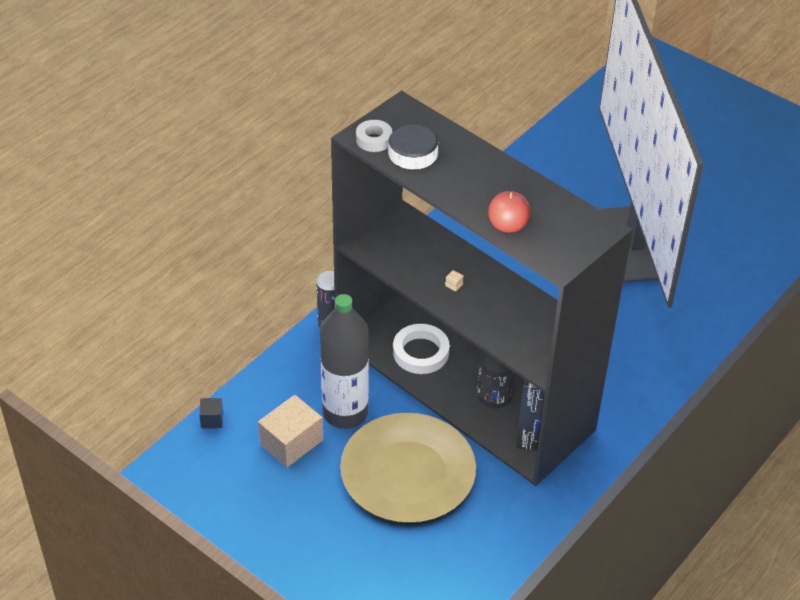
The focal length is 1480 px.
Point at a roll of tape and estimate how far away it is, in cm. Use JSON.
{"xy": [421, 363], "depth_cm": 289.6}
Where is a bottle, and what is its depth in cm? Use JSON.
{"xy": [344, 365], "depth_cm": 268.8}
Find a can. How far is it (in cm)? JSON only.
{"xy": [413, 147], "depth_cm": 251.8}
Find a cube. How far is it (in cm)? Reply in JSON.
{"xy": [211, 413], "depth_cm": 279.1}
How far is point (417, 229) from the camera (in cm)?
281.0
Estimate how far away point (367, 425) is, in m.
2.80
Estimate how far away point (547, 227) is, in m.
2.44
